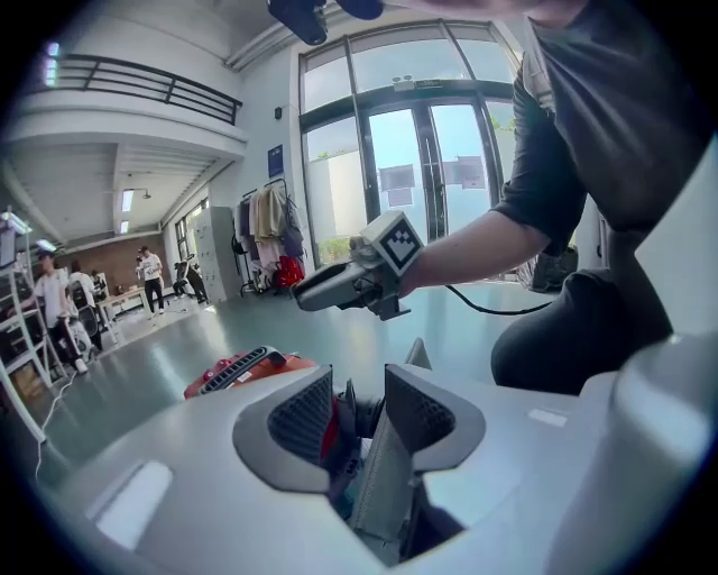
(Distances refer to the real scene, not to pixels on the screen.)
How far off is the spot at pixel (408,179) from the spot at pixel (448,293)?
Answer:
5 feet
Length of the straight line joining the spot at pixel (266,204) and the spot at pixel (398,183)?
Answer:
5 feet
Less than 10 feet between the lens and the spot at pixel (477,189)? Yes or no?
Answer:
Yes
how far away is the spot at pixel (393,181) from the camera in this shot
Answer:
6 feet
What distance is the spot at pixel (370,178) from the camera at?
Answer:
6 feet
